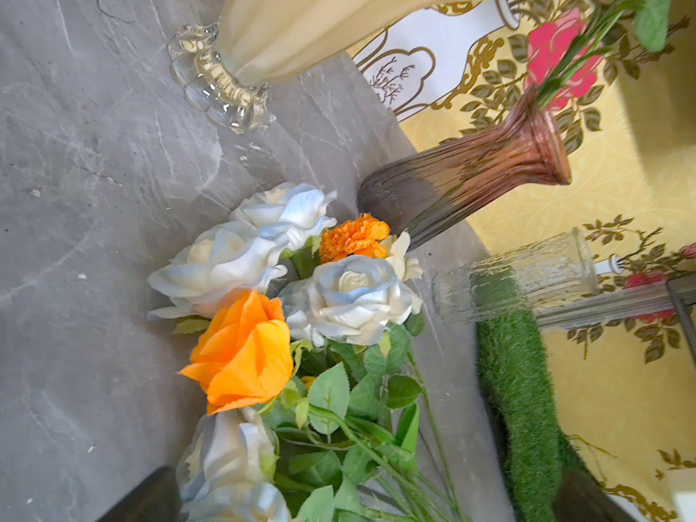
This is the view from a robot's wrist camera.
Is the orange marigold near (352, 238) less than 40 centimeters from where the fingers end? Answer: Yes
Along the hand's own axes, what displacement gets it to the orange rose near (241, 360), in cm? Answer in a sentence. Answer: Move the gripper 6.4 centimeters left, 4.3 centimeters down and 10.1 centimeters forward.
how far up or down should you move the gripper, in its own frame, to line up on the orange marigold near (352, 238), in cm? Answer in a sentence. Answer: Go 4.9 centimeters down.
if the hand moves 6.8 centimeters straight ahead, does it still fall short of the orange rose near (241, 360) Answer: Yes
